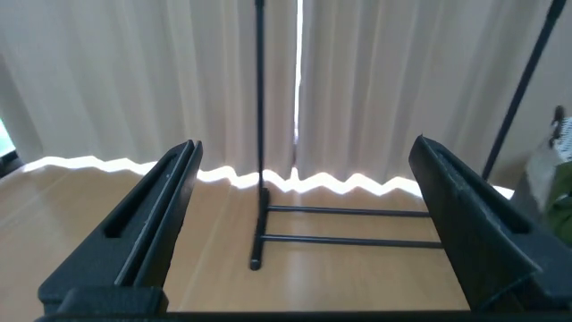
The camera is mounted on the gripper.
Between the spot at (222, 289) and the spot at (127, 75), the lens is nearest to the spot at (222, 289).
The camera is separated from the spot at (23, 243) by one hundred three centimetres.
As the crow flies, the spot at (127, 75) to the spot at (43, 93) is forty-five centimetres.
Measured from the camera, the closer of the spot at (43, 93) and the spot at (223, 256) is the spot at (223, 256).
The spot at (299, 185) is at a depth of one hundred thirty-three centimetres.
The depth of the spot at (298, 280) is ninety-two centimetres.
